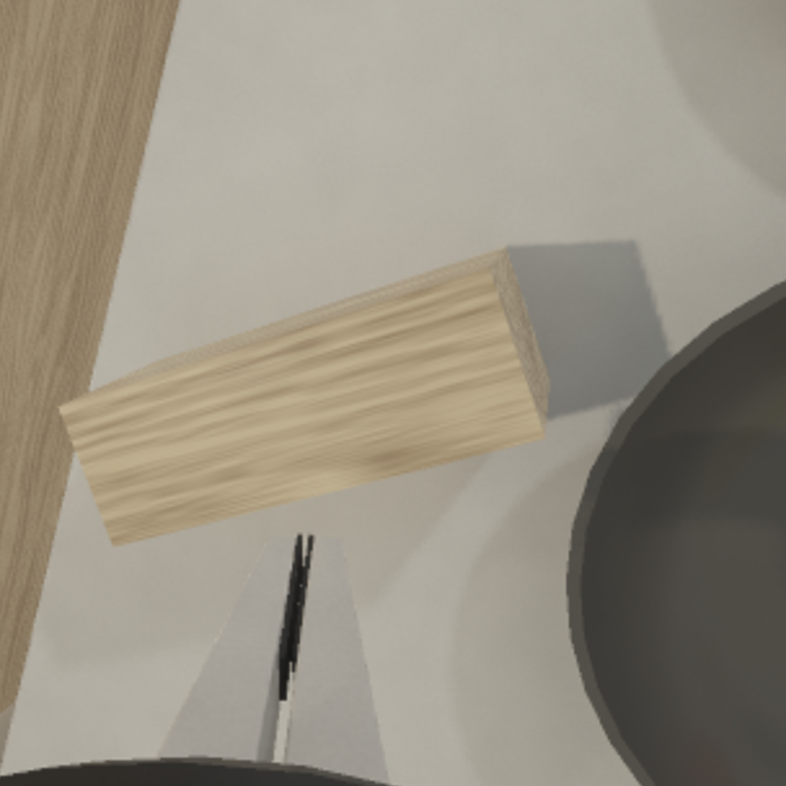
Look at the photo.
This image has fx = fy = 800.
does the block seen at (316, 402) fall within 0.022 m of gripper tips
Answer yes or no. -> no
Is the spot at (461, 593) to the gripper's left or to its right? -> right
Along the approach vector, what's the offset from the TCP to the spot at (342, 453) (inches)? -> 1.5 in
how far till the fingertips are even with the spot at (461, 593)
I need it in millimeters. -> 72 mm
